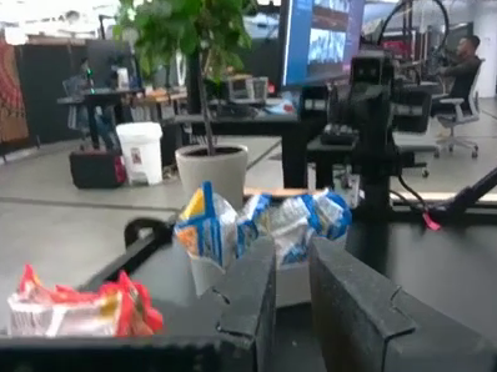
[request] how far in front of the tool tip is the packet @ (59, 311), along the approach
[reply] roughly 15.9 cm
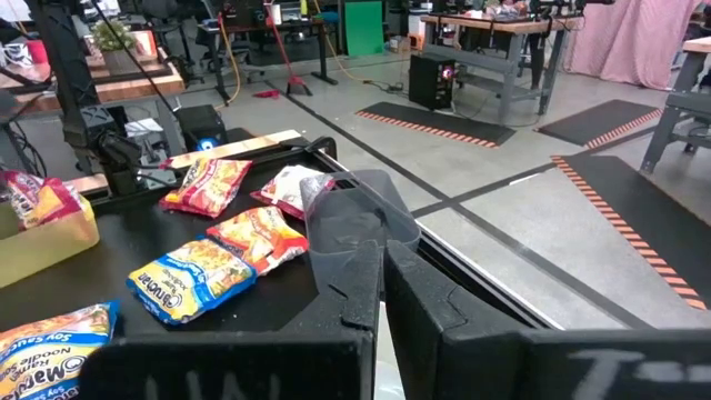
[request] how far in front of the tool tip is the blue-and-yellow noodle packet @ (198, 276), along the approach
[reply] roughly 29.9 cm
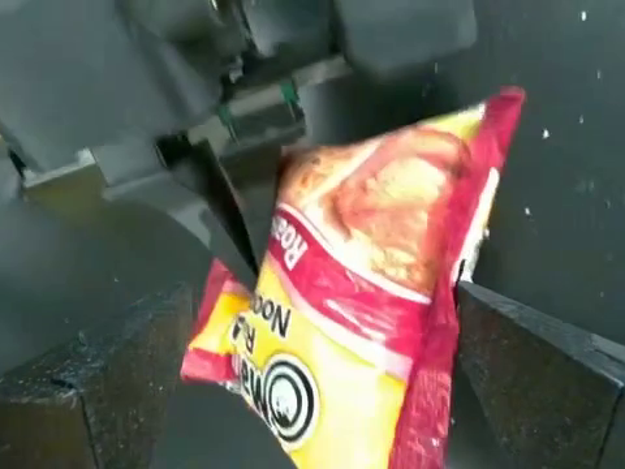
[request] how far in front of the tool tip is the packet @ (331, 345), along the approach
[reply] roughly 1.2 cm
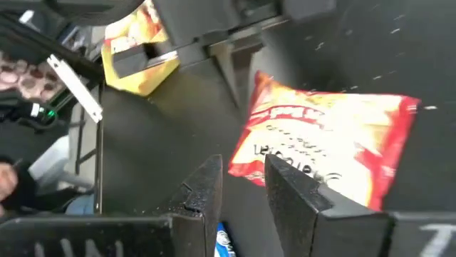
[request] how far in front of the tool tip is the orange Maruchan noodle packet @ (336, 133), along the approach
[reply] roughly 8.0 cm
